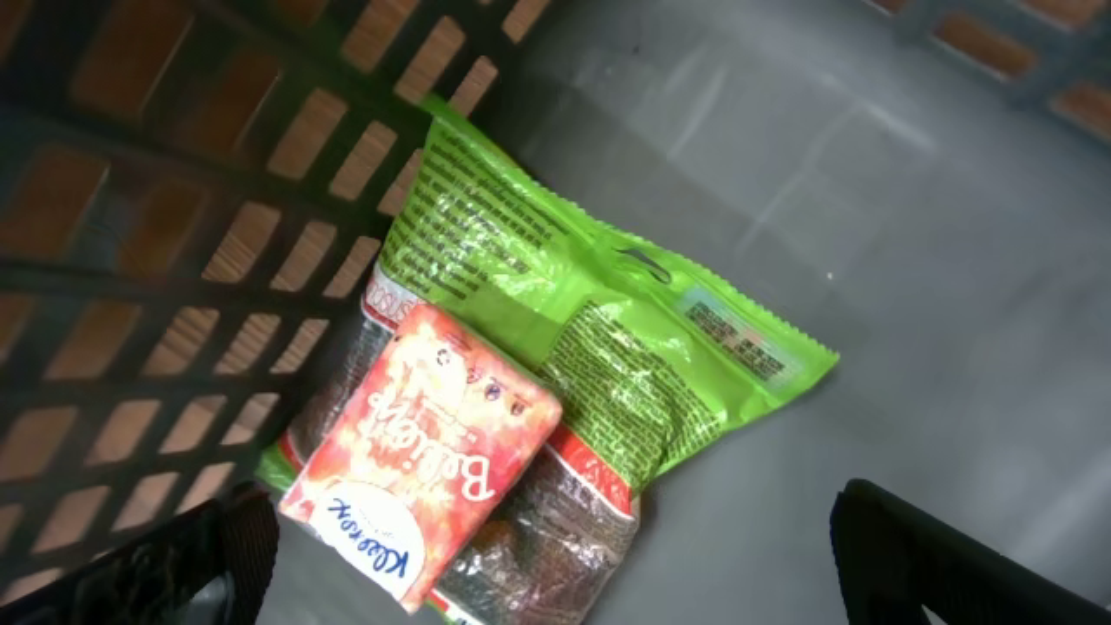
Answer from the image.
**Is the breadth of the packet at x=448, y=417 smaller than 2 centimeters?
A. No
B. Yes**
A. No

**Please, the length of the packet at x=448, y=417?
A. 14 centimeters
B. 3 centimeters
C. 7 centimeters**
C. 7 centimeters

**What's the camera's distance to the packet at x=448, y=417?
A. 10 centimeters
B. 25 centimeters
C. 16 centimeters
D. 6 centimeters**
C. 16 centimeters

